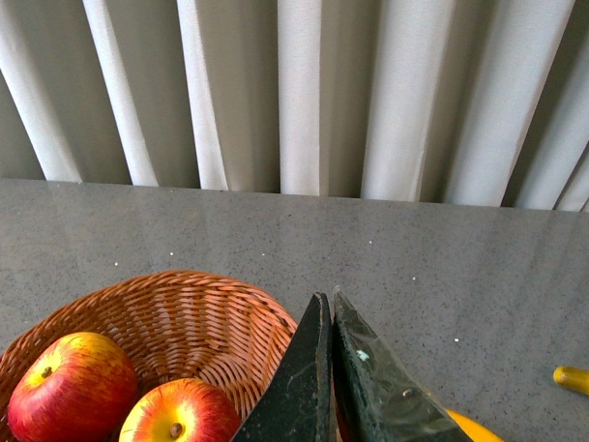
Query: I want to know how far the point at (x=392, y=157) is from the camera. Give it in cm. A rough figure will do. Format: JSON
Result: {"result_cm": 55}
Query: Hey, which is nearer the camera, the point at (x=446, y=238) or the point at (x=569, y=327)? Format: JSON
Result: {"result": "point at (x=569, y=327)"}
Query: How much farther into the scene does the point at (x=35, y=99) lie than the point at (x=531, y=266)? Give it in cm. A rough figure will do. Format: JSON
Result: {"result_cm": 8}
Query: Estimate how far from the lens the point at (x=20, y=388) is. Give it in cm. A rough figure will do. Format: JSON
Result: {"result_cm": 25}
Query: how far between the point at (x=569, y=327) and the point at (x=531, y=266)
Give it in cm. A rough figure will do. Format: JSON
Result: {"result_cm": 10}
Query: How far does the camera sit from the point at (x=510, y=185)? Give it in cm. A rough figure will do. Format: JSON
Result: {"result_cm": 60}
